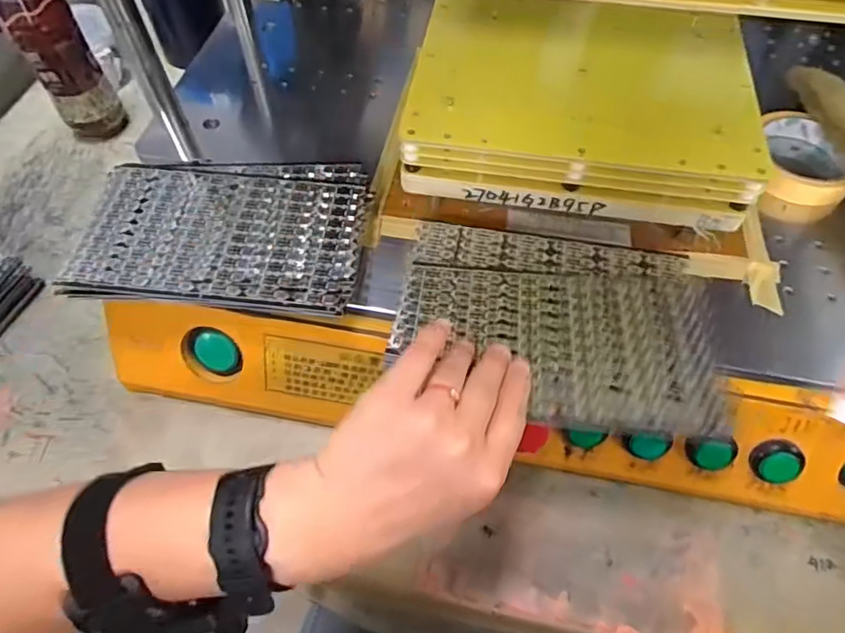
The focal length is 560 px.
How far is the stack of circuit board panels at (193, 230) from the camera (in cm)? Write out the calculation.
Opposite edges: (80, 238), (363, 238)
Physical span: about 20.6 cm
Span in pixels = 363 - 80 = 283 px
Depth = focal length * physical span / span in pixels = 560 * 20.6 / 283 = 40.8 cm
